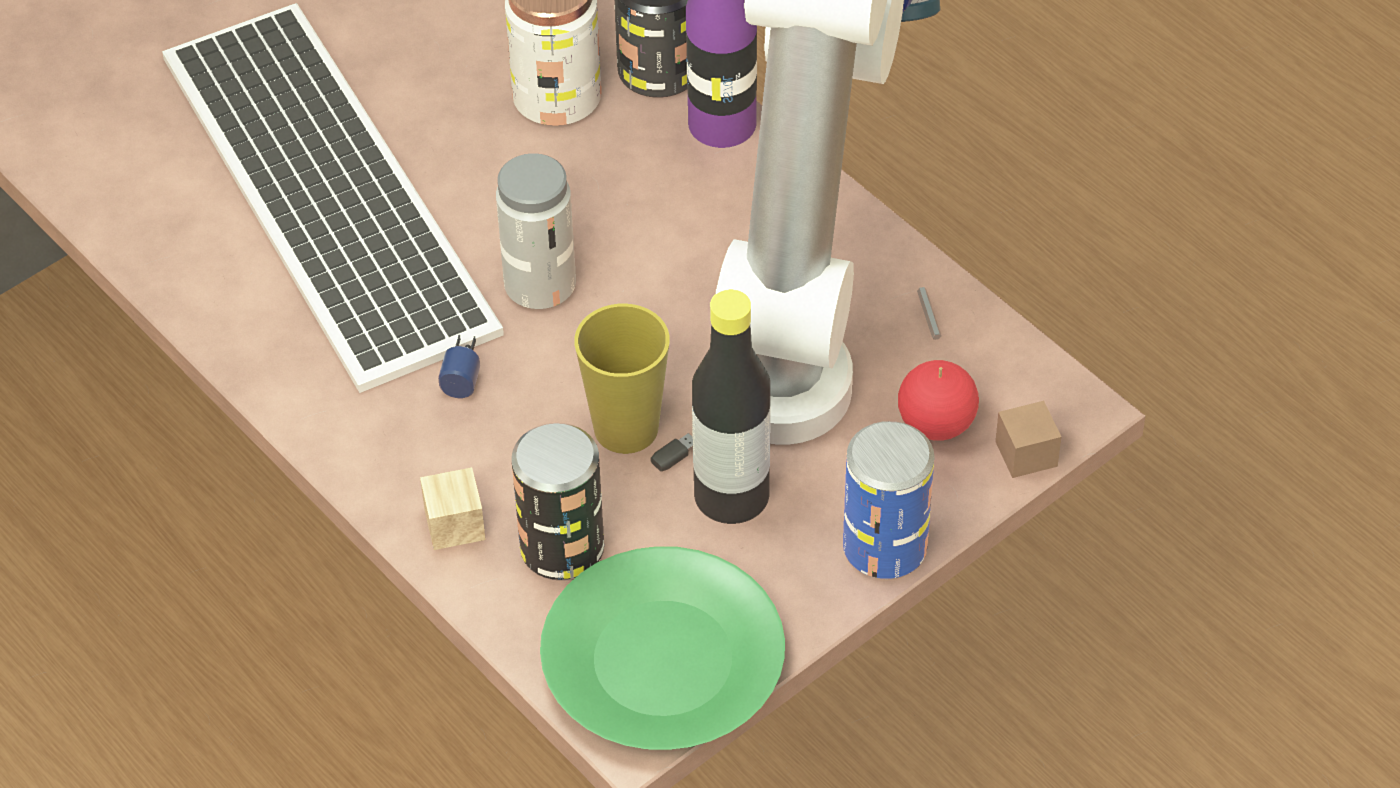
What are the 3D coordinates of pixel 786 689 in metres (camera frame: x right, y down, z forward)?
(0.066, 0.225, 2.355)

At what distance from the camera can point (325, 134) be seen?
2.686m

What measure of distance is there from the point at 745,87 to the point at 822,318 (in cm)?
33.4

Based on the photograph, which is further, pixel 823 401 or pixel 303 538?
pixel 303 538

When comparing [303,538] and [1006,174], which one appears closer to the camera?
[303,538]

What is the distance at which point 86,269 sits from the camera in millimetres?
2642

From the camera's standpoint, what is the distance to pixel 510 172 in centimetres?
249.5

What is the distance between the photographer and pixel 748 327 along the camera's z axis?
228.9cm

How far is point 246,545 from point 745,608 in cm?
110.6

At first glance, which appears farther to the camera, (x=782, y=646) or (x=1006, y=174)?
(x=1006, y=174)

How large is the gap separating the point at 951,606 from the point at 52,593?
0.959 m

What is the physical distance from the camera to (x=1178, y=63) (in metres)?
3.787

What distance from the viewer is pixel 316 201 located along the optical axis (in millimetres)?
2639

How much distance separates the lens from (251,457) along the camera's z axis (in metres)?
3.421

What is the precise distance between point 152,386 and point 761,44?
2.872 ft

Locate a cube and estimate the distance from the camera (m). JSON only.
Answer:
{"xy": [1028, 439], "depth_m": 2.440}

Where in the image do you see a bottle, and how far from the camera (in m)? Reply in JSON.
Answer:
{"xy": [731, 417], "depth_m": 2.334}

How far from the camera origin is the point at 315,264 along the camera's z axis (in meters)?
2.592

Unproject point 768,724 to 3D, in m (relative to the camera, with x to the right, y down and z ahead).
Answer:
(0.071, 0.341, 3.195)
